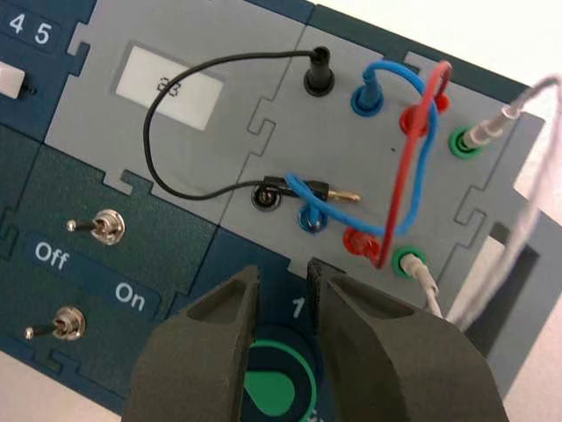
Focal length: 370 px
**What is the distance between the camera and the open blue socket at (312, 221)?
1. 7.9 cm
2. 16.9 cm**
2

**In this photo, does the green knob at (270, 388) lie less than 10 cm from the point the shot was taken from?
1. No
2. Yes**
1

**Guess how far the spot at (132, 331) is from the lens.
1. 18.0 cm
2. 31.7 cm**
1

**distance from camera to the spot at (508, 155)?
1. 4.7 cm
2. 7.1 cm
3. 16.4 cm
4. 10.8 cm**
3

